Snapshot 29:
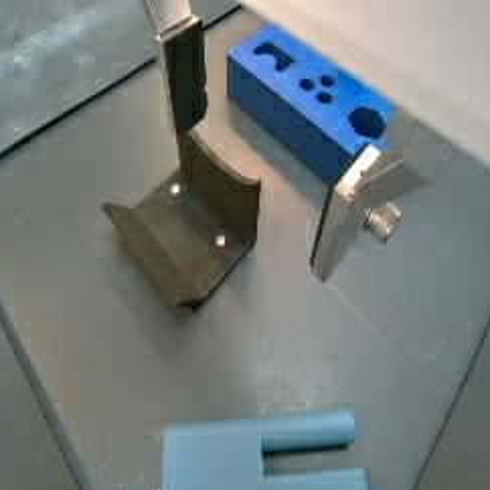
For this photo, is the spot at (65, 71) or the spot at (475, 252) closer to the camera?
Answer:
The spot at (475, 252).
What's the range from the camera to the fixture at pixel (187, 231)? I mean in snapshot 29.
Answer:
34.0 centimeters.
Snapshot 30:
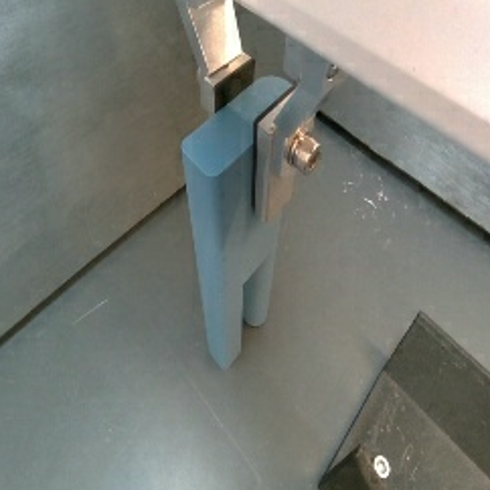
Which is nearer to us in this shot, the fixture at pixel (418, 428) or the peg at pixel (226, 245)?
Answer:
The peg.
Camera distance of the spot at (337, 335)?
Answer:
24.7 centimeters.
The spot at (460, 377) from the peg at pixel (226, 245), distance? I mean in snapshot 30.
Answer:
16.7 centimeters.
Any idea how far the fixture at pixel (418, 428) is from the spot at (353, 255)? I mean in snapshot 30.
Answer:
11.0 centimeters.
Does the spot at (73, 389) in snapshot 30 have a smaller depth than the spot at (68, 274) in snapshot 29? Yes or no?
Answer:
Yes.
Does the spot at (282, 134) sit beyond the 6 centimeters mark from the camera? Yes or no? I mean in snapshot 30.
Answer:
Yes.
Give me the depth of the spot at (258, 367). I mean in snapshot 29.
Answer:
28.8 centimeters.
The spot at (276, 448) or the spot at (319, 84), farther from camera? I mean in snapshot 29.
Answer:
The spot at (319, 84).
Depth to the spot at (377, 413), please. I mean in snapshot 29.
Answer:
27.5 centimeters.
